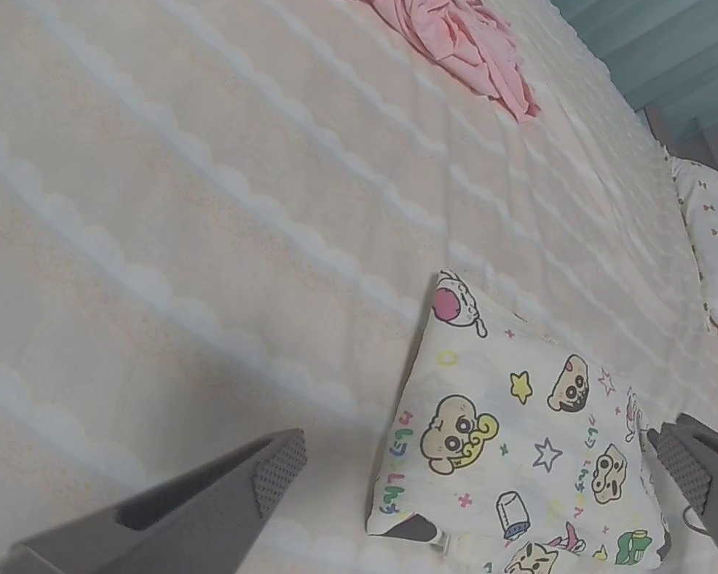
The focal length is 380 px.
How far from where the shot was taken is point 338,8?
31.8 centimetres

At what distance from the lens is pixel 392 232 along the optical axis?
0.274 meters

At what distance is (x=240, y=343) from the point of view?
20.2 centimetres

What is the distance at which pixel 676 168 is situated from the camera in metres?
0.930

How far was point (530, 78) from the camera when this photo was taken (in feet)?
1.596

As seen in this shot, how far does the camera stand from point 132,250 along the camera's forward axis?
0.612 feet

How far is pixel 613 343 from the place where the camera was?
1.277ft

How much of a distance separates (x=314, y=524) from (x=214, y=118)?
0.238 meters

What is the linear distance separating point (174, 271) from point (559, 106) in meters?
0.581

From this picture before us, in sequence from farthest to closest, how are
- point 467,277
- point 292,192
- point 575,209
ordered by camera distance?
point 575,209 > point 467,277 > point 292,192

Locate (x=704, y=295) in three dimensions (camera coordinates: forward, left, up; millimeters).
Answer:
(717, -889, -44)

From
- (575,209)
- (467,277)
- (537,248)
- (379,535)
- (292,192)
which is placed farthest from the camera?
(575,209)

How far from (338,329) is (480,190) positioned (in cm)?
20.1

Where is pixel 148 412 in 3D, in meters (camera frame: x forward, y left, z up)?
(0.170, 0.099, -0.057)

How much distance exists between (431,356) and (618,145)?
2.609ft

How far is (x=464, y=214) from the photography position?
31.7 cm

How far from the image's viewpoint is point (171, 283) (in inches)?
7.59

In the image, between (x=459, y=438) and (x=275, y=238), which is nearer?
(x=459, y=438)

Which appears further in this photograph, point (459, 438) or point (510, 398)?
point (510, 398)

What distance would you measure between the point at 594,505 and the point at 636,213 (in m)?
0.614

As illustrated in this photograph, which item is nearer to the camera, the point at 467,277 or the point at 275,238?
the point at 275,238

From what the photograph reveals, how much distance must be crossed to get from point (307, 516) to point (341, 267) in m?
0.144

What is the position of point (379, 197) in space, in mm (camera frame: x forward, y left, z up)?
(278, -13, 66)
